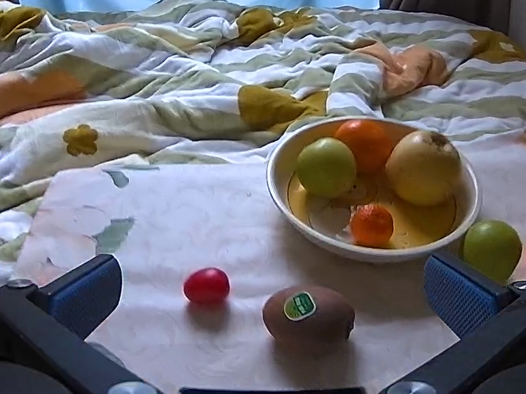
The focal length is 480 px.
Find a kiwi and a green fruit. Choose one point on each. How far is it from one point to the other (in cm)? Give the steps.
Kiwi: pixel (308, 318), depth ≈ 29.5 cm
Green fruit: pixel (326, 167), depth ≈ 41.7 cm
Offset across the image ≈ 9.8 cm
Depth offset = 41.7 - 29.5 = 12.2 cm
Total distance = √(offset across the image² + depth offset²) = √(9.8² + 12.2²) = 15.6 cm
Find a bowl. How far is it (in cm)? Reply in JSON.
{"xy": [283, 158], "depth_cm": 45.4}
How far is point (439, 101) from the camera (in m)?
0.971
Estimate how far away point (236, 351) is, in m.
0.314
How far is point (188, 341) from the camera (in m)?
0.320
